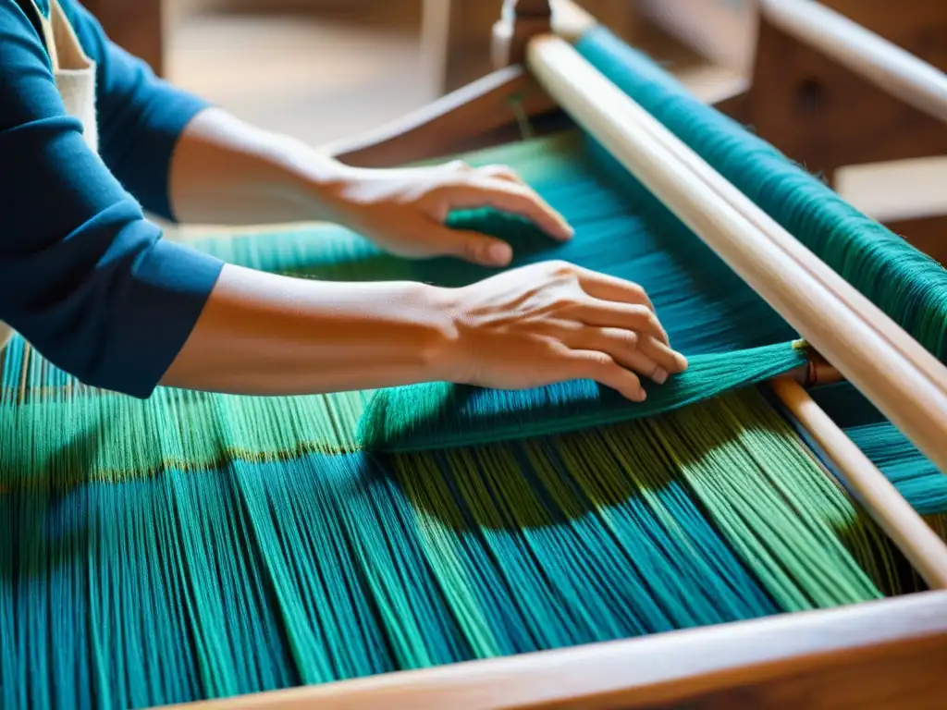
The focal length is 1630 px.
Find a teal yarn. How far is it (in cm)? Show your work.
Pixel: (549, 403)
Endpoints: (356, 437), (803, 361)
Size in pixels = sqrt((803 - 356)^2 + (437 - 361)^2) = 453 px
Physical size: about 33.0 cm
Depth = focal length * physical size / size in pixels = 1630 * 33.0 / 453 = 118.7 cm
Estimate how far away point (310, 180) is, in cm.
142.6
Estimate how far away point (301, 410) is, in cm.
124.3
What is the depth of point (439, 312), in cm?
117.4
